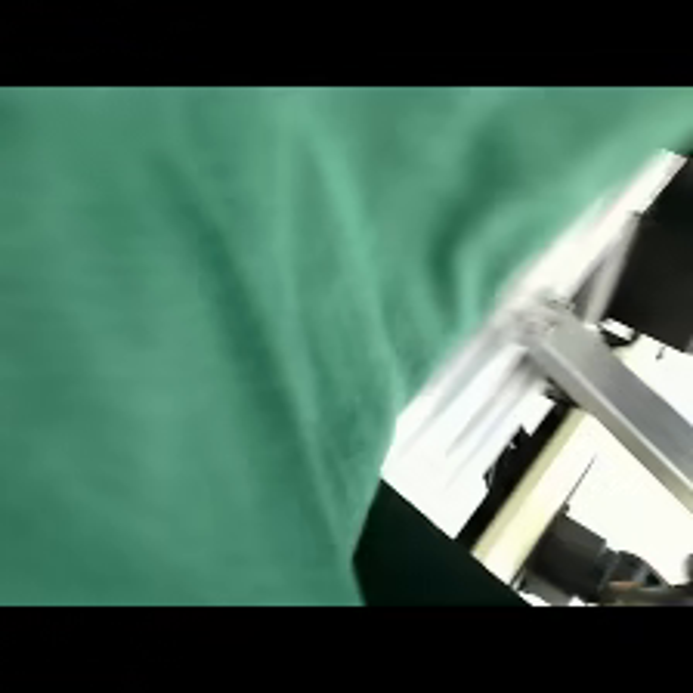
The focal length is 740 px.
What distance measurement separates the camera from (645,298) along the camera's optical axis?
0.532 meters

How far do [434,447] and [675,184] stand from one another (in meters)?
0.238

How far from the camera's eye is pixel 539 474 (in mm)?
665

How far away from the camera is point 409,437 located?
1.237 feet

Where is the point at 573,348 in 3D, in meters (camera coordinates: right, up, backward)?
(0.135, 0.006, -0.399)

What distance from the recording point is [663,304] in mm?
525

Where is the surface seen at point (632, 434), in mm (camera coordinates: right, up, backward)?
(152, -38, -366)

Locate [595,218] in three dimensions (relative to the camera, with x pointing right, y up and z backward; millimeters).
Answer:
(163, 84, -444)

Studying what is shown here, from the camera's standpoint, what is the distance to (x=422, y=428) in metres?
0.388

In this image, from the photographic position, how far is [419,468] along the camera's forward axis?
1.393 ft

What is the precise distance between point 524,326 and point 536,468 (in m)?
0.298

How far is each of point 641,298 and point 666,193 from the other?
3.25 inches

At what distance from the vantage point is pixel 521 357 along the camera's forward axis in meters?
0.497

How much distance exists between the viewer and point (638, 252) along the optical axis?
50.9cm

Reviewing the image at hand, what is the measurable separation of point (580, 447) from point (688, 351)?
26.9 centimetres

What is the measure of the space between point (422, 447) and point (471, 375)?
48 mm

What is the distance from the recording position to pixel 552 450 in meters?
0.679

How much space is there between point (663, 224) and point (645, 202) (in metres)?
0.023
